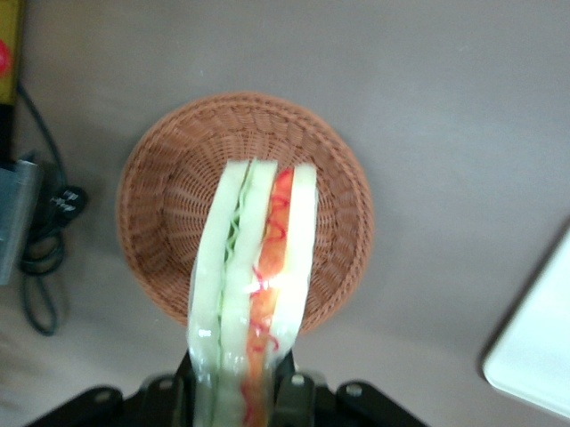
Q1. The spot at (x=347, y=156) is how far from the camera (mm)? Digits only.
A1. 364

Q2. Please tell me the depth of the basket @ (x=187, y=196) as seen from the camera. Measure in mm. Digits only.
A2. 426

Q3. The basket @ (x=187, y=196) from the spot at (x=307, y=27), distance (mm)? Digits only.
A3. 242

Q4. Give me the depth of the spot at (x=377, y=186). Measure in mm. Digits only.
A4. 424

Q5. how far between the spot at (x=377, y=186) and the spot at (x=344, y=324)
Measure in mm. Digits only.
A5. 192

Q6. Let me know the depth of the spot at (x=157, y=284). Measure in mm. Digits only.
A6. 422

